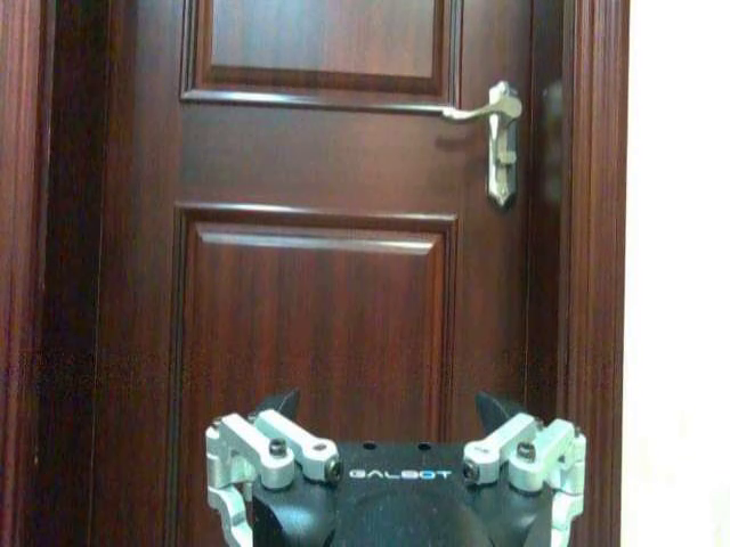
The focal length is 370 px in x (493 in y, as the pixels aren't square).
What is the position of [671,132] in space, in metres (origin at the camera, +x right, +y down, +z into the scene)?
(0.394, -0.138, 0.489)

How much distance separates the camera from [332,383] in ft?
1.876

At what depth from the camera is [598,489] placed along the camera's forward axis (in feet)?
1.486

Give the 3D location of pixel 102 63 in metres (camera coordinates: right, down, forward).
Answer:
(-0.404, -0.233, 0.550)

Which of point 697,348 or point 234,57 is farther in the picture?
point 234,57

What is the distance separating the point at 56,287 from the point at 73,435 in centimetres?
16.3

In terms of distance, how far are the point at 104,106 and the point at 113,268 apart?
184 millimetres

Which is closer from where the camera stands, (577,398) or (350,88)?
(577,398)

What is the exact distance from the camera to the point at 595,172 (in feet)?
1.548

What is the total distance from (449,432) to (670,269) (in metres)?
0.339

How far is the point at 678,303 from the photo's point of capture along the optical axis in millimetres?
483

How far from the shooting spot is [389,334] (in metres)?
0.574

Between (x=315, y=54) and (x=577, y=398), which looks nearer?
(x=577, y=398)

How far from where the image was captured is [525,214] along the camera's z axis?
575 mm

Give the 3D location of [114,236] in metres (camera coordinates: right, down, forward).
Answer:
(-0.397, -0.041, 0.565)

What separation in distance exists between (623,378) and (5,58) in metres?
0.828

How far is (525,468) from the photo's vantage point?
0.399 ft

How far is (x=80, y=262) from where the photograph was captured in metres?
0.526

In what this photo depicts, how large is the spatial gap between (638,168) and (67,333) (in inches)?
31.13

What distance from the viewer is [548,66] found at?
54.2 centimetres

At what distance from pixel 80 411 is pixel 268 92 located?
45.1cm
